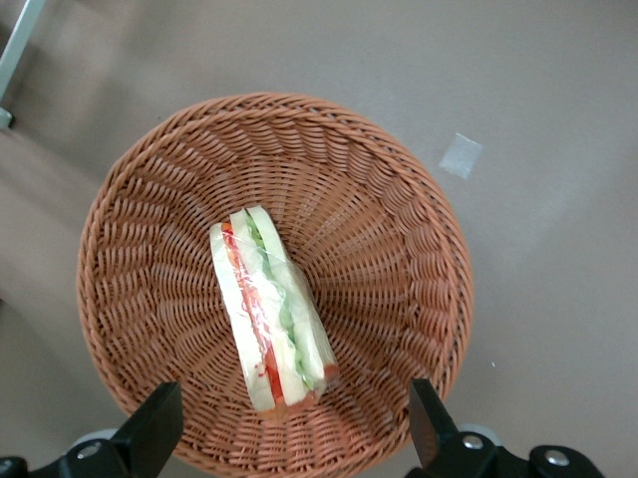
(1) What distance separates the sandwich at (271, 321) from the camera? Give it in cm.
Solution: about 24.0 centimeters
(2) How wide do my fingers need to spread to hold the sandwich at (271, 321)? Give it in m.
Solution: about 0.055 meters
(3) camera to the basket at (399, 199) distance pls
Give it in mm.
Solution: about 286 millimeters
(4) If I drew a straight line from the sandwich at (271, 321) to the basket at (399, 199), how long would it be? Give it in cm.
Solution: about 12.9 centimeters
